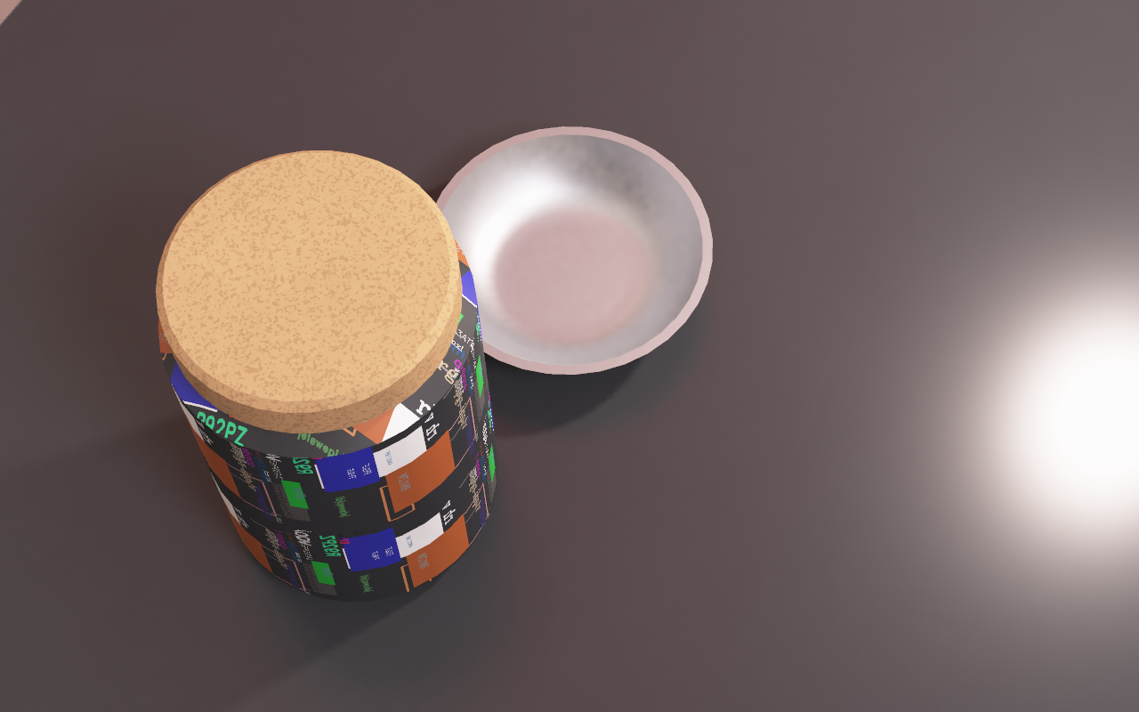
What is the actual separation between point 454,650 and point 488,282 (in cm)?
11.7

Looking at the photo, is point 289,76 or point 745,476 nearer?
point 745,476

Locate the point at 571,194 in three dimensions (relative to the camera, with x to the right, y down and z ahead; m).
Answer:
(0.001, -0.051, 0.616)

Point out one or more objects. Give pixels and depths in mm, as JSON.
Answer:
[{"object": "jar", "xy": [332, 371], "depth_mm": 458}]

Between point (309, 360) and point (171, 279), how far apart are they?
0.041 metres

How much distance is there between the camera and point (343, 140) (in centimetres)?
63.5

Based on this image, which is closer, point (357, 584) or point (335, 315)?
point (335, 315)

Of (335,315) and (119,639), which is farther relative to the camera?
(119,639)

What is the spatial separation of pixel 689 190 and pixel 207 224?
175 mm

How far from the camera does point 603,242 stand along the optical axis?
61.0 cm

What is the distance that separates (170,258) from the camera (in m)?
0.473

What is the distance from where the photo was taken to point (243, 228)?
0.477m

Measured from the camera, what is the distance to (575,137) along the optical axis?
0.610 meters

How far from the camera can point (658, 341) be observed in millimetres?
575

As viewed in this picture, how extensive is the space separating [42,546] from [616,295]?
0.608ft

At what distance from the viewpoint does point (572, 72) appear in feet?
2.117

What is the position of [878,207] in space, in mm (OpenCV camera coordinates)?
(97, -47, 618)

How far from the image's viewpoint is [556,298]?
0.601 m
